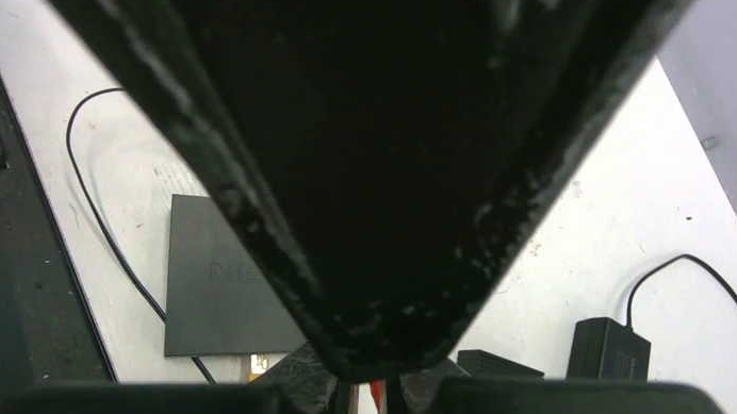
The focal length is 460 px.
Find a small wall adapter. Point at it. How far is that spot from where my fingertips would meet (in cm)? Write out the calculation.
Where the fingertips would meet: at (369, 305), depth ≈ 14.9 cm
Small wall adapter: at (609, 350), depth ≈ 39.0 cm
Ahead = object depth - fingertip depth = 39.0 - 14.9 = 24.1 cm
Right of the fingertips ≈ 19.9 cm
Down from the fingertips ≈ 6.9 cm
Straight-line distance = √(ahead² + right² + down²) = √(24.1² + 19.9² + 6.9²) = 32.0 cm
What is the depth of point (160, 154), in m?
0.31
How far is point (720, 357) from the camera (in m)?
0.51
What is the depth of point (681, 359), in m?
0.48
